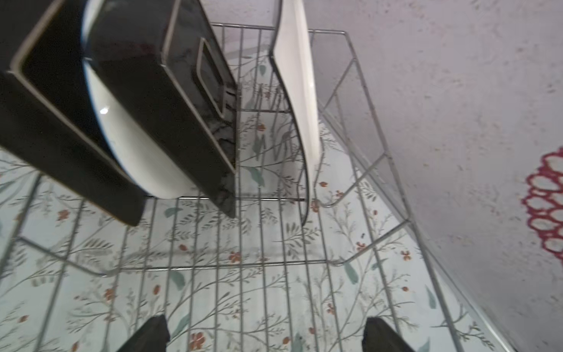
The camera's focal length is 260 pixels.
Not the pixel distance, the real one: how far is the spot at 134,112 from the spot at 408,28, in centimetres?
About 35.7 cm.

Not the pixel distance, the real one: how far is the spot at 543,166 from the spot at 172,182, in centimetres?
About 38.5 cm.

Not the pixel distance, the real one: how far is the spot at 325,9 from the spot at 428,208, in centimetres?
About 35.8 cm.

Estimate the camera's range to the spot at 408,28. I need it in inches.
It's 14.1 in away.

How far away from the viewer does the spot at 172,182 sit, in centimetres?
The depth is 25.4 cm.

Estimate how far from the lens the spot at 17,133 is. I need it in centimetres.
Approximately 15.7 cm.

